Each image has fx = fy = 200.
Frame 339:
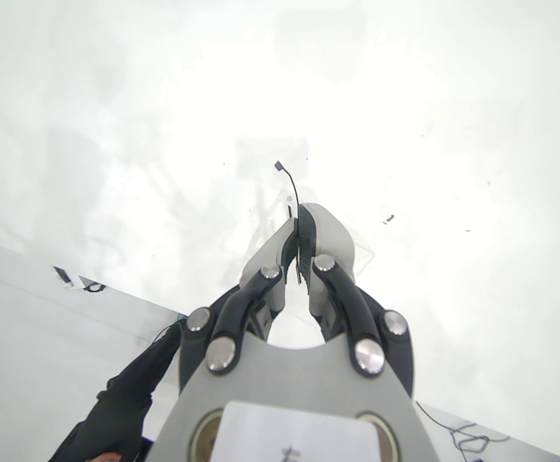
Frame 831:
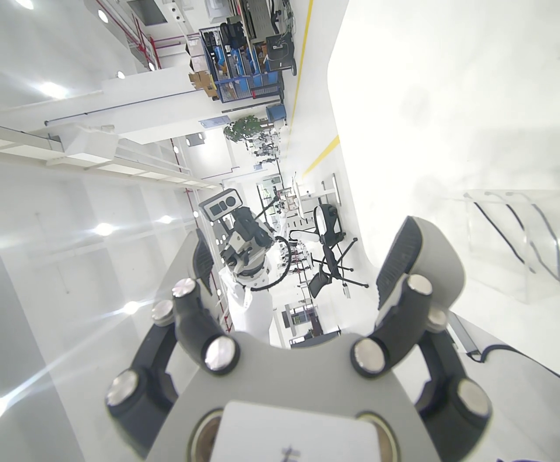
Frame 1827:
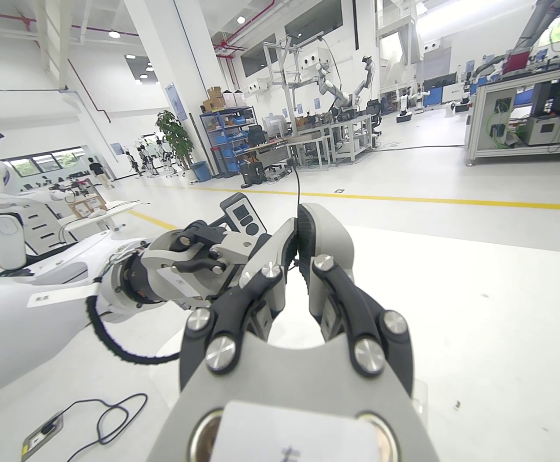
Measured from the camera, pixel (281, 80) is one hundred sixty-one inches away.
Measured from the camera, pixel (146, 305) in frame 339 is forty-two inches away.
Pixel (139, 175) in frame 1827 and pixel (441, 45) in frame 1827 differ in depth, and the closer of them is pixel (441, 45) in frame 1827.
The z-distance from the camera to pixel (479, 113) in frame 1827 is ninety-three inches.
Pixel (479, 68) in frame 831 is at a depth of eight inches.
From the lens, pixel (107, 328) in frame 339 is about forty-five inches away.
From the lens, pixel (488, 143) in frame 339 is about seven inches away.
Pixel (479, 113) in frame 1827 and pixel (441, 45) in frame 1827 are one hundred fifty-five inches apart.
